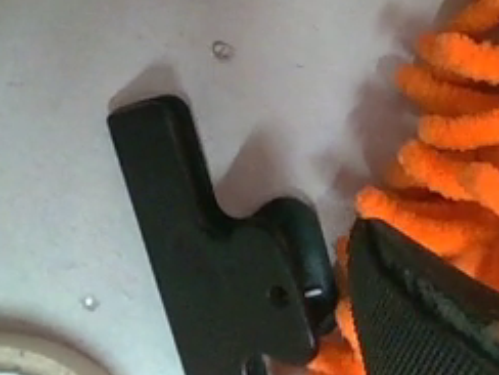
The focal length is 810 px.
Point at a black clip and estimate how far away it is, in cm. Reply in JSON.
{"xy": [215, 273], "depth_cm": 19.6}
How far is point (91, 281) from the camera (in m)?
0.219
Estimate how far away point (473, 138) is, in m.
0.162
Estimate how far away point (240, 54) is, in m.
0.199
